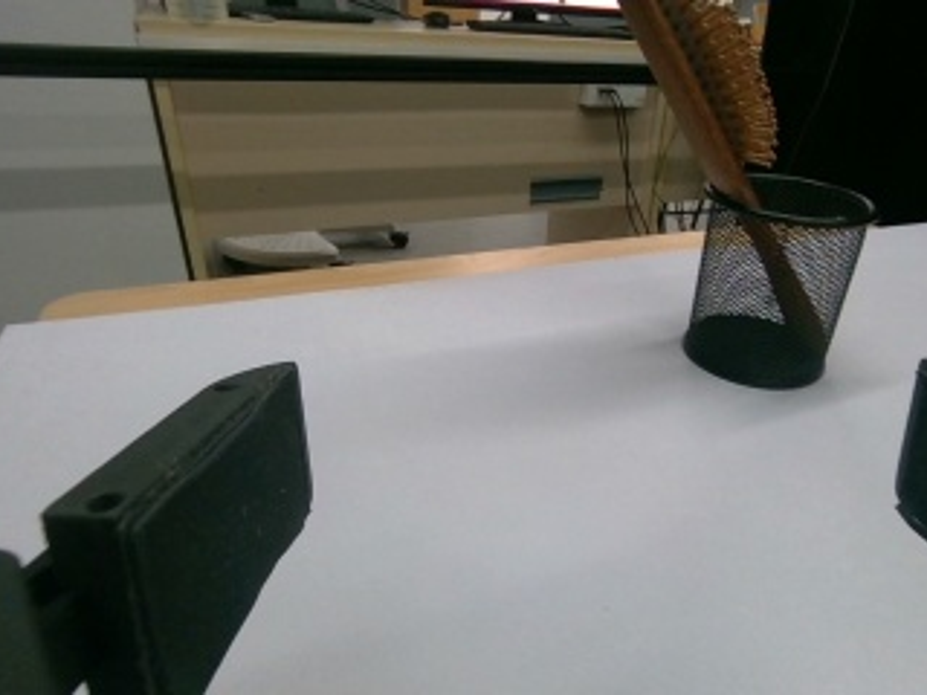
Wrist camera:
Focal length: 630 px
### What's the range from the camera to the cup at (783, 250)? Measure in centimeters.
31.0 cm

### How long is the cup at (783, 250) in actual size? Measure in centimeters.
12.7 cm

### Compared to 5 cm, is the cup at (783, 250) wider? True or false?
True

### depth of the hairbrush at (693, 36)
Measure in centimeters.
27.9 cm

